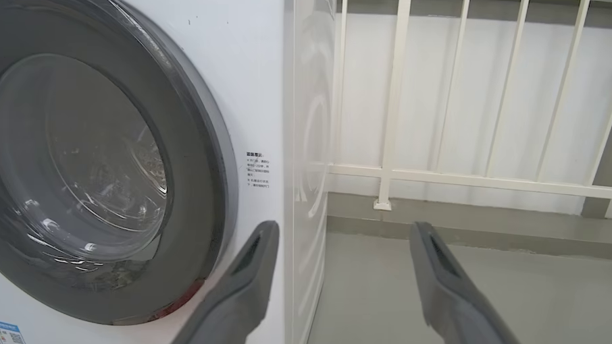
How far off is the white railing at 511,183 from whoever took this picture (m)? 1.261 m
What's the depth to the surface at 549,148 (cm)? 122.6 cm
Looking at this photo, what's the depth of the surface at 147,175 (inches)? 20.5 in
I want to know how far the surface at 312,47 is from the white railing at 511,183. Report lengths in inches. 44.1 in
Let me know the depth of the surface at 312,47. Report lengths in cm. 52.7 cm
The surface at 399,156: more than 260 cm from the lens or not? no
